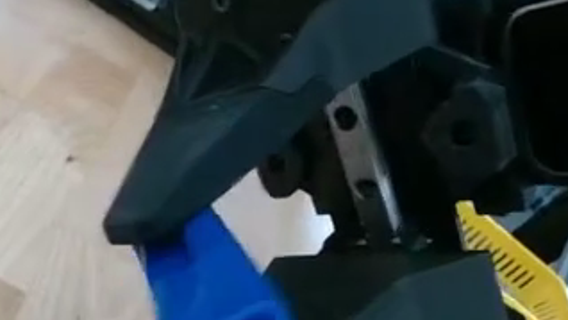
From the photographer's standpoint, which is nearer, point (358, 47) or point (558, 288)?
point (358, 47)

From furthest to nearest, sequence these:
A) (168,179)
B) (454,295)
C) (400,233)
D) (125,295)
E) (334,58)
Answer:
(125,295) → (400,233) → (454,295) → (334,58) → (168,179)

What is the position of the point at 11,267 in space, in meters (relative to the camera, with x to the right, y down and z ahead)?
(-0.106, 0.041, 0.210)

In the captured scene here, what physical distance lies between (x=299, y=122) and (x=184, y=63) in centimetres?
3.8

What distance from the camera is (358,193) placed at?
6.22 inches

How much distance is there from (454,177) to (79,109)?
0.762 feet

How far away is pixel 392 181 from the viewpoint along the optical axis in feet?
0.52

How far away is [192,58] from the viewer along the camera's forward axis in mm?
132

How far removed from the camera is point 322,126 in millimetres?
163

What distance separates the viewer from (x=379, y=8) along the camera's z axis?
0.12 meters

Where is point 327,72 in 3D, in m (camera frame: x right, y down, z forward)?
(0.008, -0.016, 0.113)

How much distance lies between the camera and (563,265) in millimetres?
512

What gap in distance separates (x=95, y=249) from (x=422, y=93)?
162 millimetres

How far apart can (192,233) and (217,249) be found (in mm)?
11

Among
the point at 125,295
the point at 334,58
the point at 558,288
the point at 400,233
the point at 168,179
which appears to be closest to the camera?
the point at 168,179

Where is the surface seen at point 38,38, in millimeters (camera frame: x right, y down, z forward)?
(-152, -76, 348)

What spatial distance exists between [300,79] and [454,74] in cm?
5.4

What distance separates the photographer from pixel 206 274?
6.6 centimetres

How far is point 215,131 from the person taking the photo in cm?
9.6

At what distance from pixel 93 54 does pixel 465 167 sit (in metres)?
0.29

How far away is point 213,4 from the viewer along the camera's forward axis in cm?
14.0

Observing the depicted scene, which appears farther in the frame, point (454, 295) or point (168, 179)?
point (454, 295)
